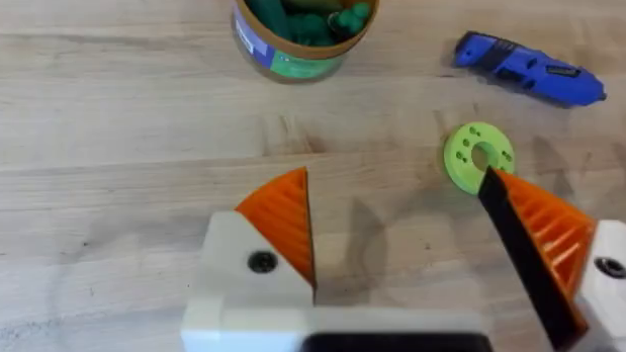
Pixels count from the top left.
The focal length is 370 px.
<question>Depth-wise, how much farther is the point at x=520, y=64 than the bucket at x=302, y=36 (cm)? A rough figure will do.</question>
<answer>about 7 centimetres</answer>
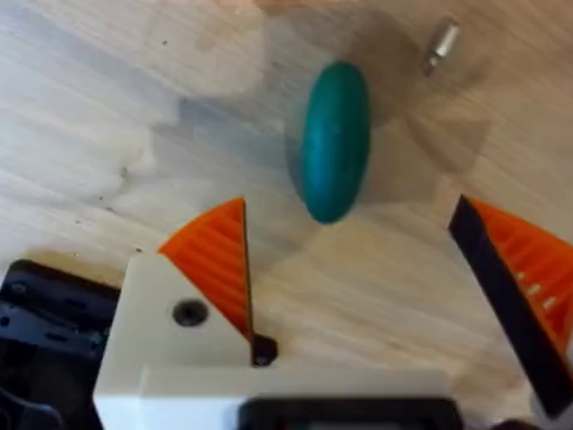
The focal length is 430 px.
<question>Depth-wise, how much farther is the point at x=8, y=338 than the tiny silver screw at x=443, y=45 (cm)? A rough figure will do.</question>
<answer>about 7 centimetres</answer>
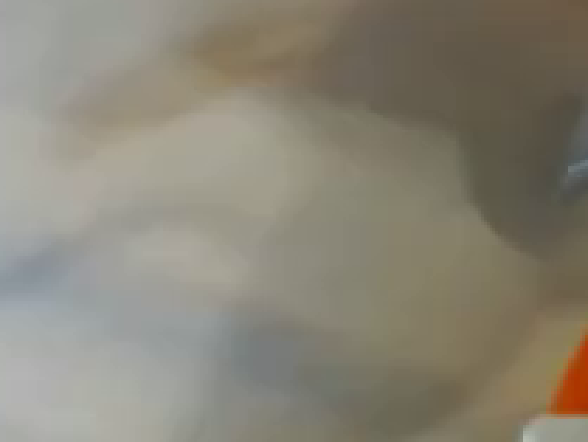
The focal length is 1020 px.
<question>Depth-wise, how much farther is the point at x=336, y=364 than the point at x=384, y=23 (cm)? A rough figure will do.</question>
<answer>about 5 centimetres</answer>
